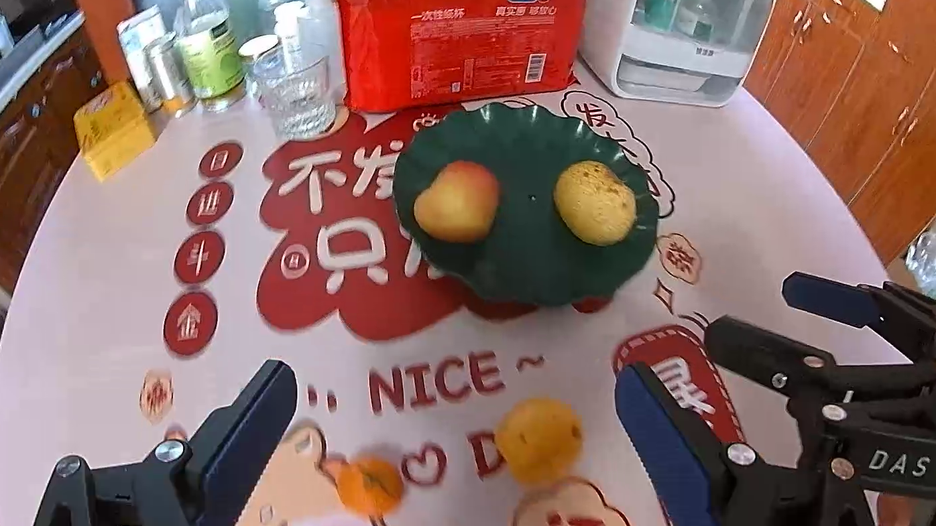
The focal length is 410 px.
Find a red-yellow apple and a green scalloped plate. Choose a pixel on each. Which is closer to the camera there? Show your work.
Red-yellow apple: pixel (457, 209), depth ≈ 29.5 cm
Green scalloped plate: pixel (524, 134), depth ≈ 41.4 cm
Compare the depths: 29.5 < 41.4
Closer: red-yellow apple
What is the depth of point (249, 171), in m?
0.39
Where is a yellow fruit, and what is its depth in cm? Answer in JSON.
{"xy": [539, 439], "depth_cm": 20.9}
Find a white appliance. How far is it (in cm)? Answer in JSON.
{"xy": [675, 0], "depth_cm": 39.1}
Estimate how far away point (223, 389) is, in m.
0.26
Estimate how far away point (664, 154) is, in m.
0.44
